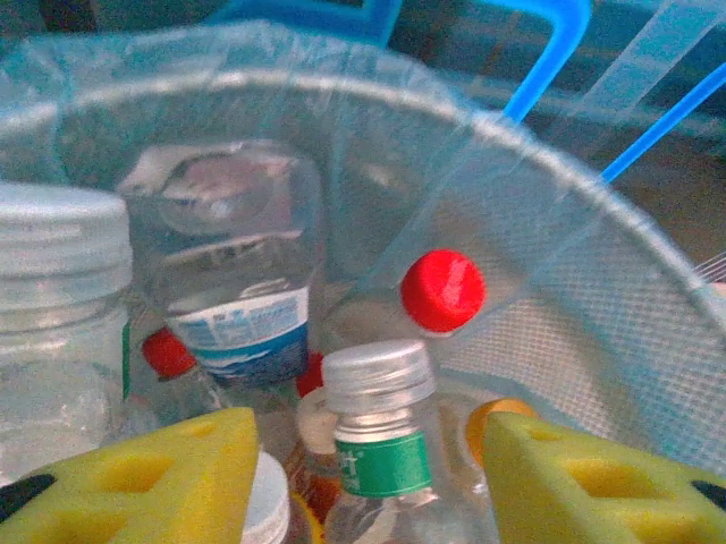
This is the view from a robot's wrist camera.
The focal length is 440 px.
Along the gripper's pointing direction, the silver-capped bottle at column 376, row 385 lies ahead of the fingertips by 0.04 meters.
